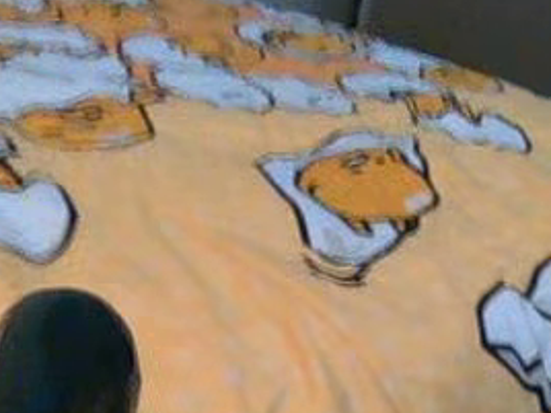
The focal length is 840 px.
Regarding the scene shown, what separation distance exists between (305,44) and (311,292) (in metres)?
0.665

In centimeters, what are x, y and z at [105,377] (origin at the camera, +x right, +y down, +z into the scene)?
(-1.9, 1.9, 9.1)

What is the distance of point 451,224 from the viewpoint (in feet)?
2.012

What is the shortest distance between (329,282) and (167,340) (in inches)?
4.81

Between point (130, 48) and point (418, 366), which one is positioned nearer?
point (418, 366)

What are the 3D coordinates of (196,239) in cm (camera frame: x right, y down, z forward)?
(-4.8, 2.1, 51.7)

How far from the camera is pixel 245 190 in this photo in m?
0.601

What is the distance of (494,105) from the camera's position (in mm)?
958

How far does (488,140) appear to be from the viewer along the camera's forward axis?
832 millimetres

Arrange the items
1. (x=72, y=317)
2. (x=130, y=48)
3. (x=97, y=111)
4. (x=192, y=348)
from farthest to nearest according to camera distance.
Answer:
(x=130, y=48) > (x=97, y=111) > (x=192, y=348) > (x=72, y=317)

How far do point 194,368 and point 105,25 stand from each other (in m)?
0.700

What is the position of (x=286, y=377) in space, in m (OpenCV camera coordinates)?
(0.006, 0.084, 0.405)

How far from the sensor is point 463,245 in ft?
1.927

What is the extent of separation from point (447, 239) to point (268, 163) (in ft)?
0.509

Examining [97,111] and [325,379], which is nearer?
[325,379]

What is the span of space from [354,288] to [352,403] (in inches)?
4.01

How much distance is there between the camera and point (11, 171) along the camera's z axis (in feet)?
1.848

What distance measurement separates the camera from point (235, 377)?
15.63 inches

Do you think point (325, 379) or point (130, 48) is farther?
point (130, 48)

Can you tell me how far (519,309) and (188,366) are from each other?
0.240 m

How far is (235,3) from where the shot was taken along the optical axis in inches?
50.23

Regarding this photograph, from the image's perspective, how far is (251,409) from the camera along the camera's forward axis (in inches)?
15.10

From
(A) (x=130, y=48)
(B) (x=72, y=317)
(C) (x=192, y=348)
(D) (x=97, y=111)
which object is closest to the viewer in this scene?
(B) (x=72, y=317)
